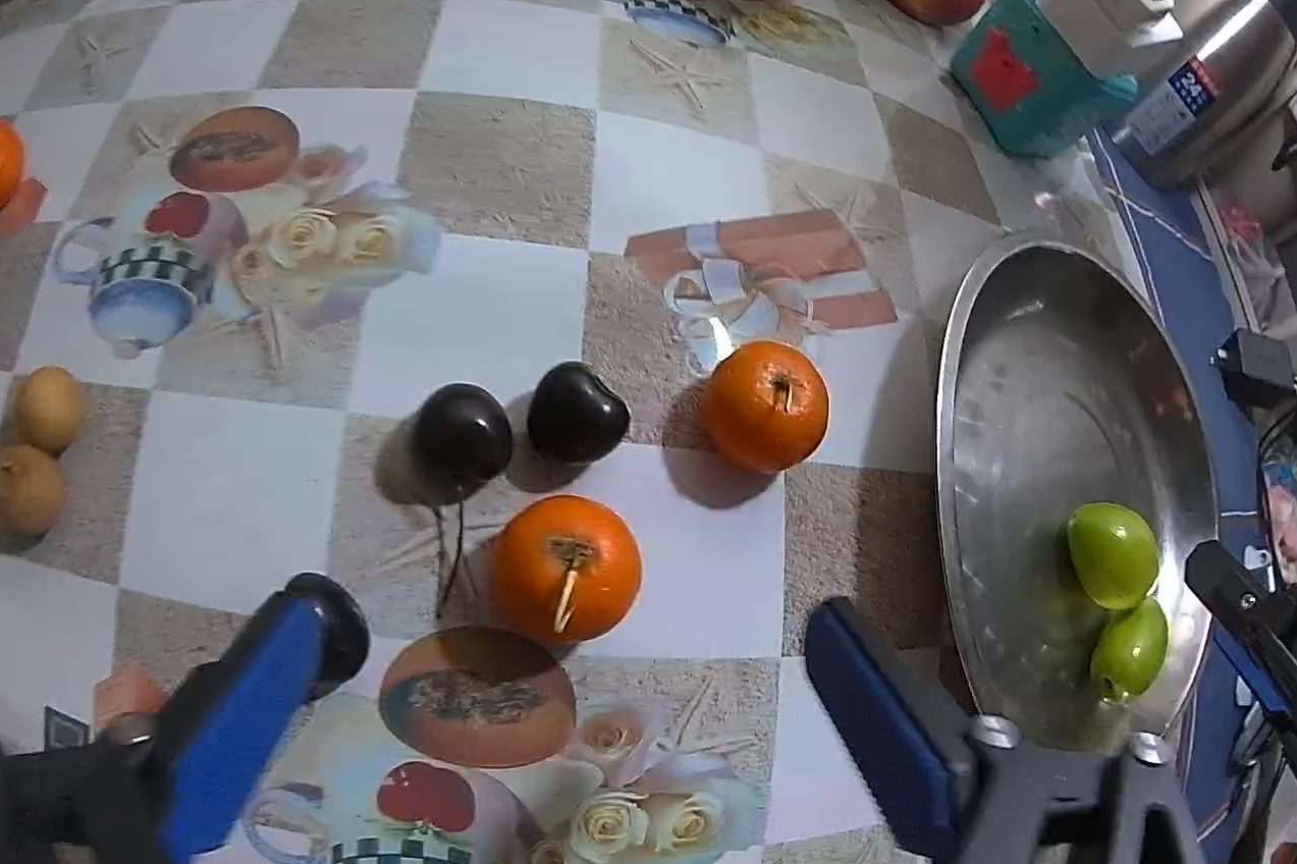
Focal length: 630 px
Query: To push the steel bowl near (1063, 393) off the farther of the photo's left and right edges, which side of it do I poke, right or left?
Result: Right.
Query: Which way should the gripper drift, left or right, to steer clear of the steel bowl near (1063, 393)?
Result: Left.
